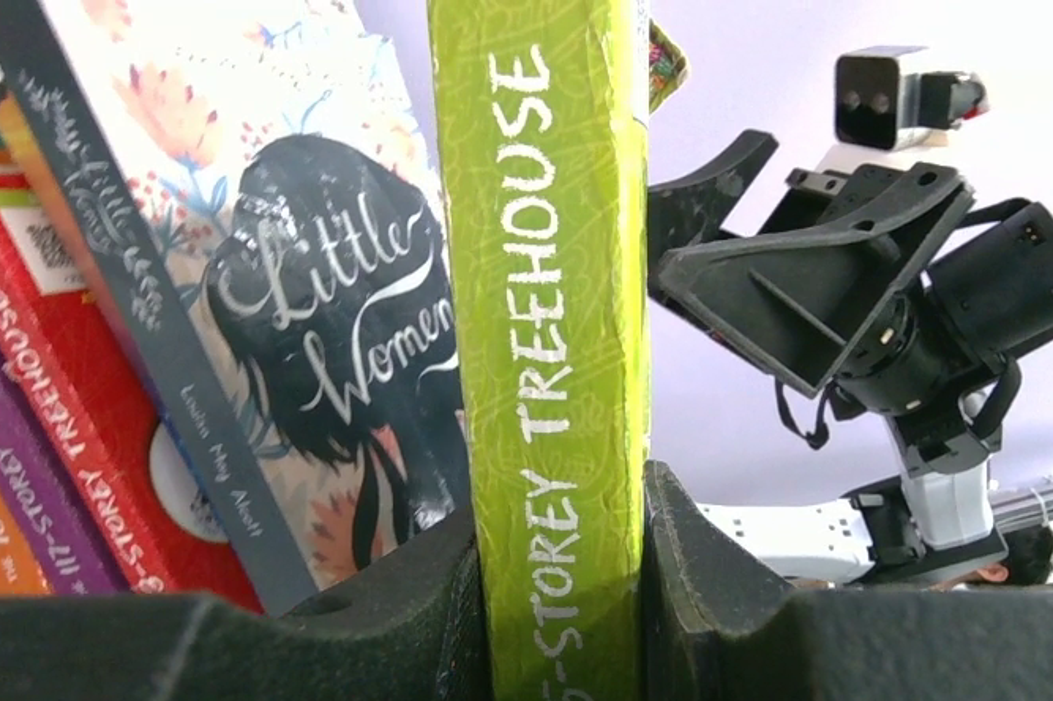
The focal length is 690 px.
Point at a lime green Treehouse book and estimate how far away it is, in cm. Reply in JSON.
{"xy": [540, 59], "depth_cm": 7.5}
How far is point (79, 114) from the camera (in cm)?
15.7
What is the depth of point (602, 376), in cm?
8.5
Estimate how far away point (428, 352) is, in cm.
24.4
